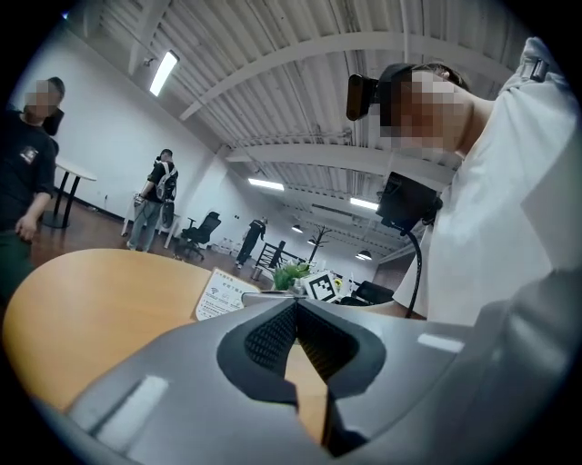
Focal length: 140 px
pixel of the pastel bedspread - not found
